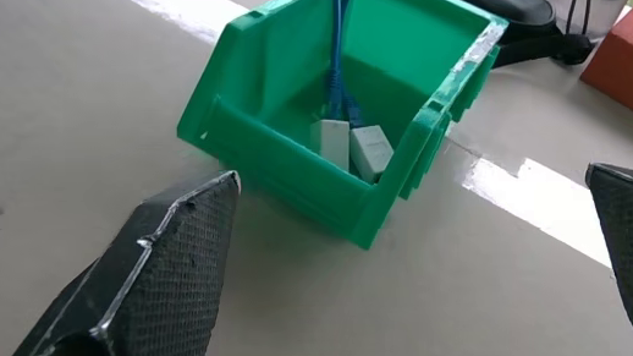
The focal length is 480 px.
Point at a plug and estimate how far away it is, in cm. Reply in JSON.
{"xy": [370, 148], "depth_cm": 27.9}
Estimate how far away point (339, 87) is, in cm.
28.9
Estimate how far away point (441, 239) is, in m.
0.270
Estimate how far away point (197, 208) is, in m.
0.081
